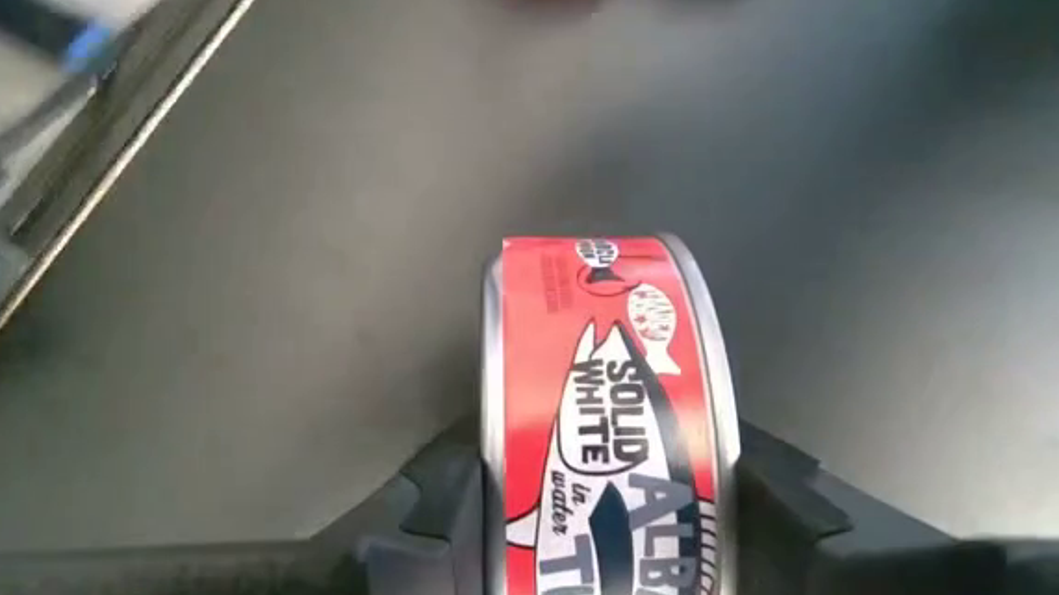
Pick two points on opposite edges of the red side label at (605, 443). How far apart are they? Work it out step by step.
Real size ~ 2.8 cm
Edges: (505, 445), (713, 441)
Apparent size = sqrt((713 - 505)**2 + (445 - 441)**2) = 208 px
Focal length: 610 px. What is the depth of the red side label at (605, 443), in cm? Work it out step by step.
Distance from the camera = focal length * real size / apparent size = 610 * 2.8 / 208 = 8.2 cm
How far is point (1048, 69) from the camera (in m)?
0.307
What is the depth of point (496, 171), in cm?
25.8
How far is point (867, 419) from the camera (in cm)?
27.4
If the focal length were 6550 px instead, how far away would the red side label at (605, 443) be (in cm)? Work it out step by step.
Distance from the camera = focal length * real size / apparent size = 6550 * 2.8 / 208 = 88.2 cm
